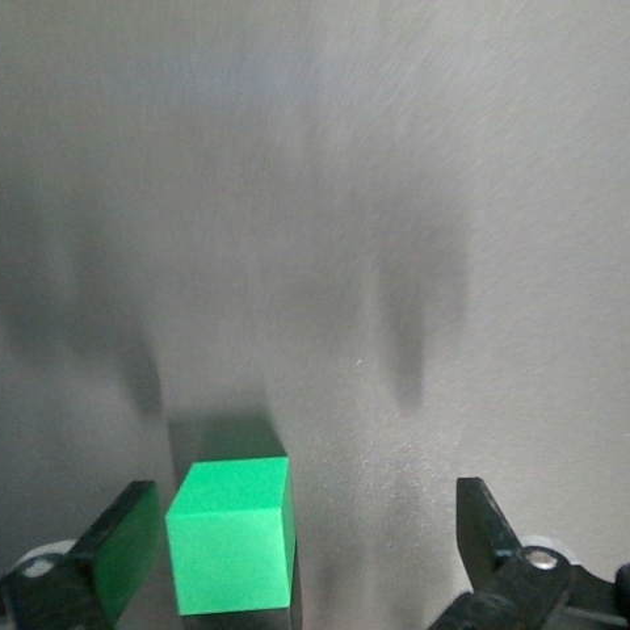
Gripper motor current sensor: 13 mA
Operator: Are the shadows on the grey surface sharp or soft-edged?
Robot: Most of the shadows on the grey surface are soft and blurry at the edges.
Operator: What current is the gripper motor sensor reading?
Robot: The gripper motor current sensor reads 13 mA.
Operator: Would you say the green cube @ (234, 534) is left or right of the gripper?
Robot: left
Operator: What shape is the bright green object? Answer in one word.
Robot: Cube
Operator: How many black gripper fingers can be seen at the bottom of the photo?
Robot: Two black gripper fingers can be seen.
